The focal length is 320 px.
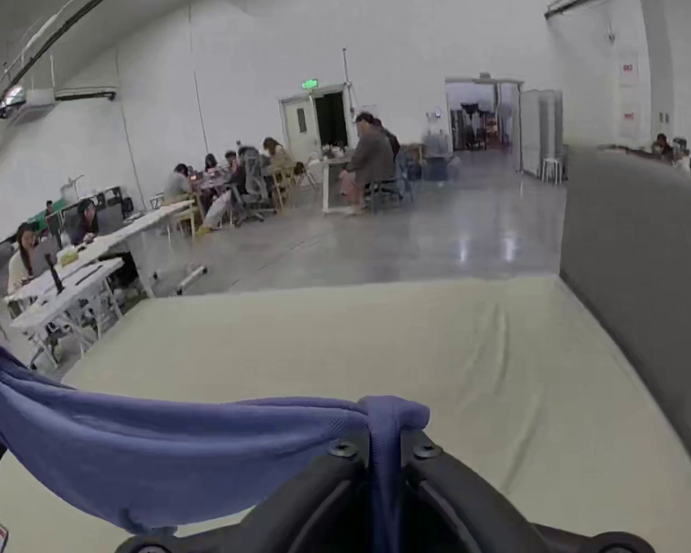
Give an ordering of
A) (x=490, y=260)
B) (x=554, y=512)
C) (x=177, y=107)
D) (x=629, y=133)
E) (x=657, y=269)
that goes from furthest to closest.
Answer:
(x=177, y=107) → (x=629, y=133) → (x=490, y=260) → (x=657, y=269) → (x=554, y=512)

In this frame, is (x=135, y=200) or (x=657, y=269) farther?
(x=135, y=200)

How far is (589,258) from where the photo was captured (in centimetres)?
78.9

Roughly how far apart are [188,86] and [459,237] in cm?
707.4

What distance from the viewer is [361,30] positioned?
17.340 feet

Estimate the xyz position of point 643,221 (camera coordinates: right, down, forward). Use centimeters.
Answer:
(68.3, -14.4, 50.2)

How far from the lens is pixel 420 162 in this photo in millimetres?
5644

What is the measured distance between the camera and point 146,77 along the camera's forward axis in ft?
19.565

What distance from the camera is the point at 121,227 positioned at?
250.3cm

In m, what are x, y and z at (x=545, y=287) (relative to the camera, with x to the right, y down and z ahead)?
(0.716, 0.033, 0.983)

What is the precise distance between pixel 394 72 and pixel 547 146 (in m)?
3.408

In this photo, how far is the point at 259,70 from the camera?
585.1 cm

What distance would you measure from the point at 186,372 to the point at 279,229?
3.389m

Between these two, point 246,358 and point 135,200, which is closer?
point 246,358

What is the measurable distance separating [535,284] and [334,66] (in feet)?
21.384

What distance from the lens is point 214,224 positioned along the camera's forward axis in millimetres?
4651

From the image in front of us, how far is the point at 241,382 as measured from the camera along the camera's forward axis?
32.29 inches

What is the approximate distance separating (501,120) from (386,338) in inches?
285.64

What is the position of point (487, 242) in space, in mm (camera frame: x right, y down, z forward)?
(1373, -344, 2841)

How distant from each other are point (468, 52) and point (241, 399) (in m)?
7.228

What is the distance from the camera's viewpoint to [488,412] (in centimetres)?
58.8

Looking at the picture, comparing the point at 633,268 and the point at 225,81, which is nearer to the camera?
the point at 633,268

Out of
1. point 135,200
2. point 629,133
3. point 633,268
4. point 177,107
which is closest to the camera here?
point 633,268
